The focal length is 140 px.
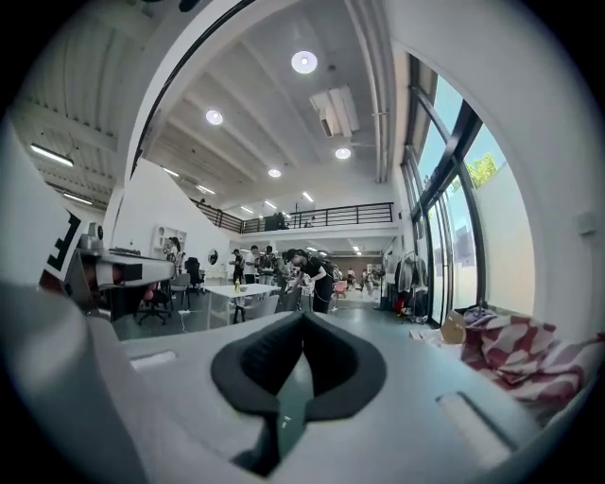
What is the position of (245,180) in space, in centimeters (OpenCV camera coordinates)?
(-260.5, -276.2, 582.3)

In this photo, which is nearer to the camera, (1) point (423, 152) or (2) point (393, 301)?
(1) point (423, 152)

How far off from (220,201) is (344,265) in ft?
21.949

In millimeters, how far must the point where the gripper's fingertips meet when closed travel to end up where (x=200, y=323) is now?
2931

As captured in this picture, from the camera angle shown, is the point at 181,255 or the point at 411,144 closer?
the point at 411,144

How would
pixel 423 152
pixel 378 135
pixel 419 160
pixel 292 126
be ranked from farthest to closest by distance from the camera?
1. pixel 292 126
2. pixel 378 135
3. pixel 419 160
4. pixel 423 152

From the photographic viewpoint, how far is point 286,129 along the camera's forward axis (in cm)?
370.2

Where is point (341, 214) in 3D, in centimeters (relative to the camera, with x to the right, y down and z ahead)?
(140.3, -103.4, 514.7)

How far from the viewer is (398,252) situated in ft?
13.457

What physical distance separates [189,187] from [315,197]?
595.1 cm

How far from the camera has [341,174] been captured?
4.951m

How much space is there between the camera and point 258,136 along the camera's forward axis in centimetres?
384.4

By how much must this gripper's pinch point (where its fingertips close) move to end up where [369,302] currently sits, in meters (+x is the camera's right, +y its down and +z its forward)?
(2.225, 2.021, 4.298)

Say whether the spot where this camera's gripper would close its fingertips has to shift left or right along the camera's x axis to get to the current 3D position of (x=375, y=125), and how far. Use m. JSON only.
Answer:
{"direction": "right", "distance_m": 1.750}

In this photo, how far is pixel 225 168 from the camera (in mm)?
4980

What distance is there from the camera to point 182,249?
3268 millimetres

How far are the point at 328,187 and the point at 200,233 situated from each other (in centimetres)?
471.5

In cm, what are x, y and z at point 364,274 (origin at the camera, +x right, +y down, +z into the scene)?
(237.5, 128.0, 529.5)

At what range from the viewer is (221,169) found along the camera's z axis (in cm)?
500.1

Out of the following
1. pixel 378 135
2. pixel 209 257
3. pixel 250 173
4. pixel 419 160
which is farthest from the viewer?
pixel 250 173

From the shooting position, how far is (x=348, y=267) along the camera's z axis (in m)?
5.685

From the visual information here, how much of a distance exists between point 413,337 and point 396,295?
2.631m

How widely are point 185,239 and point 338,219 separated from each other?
5034 mm

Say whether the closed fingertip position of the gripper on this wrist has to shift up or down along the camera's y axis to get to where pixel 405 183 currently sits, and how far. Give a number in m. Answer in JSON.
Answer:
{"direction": "up", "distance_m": 1.777}

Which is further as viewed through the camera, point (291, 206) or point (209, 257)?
point (291, 206)

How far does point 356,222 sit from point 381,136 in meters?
2.845

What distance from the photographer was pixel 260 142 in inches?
161.04
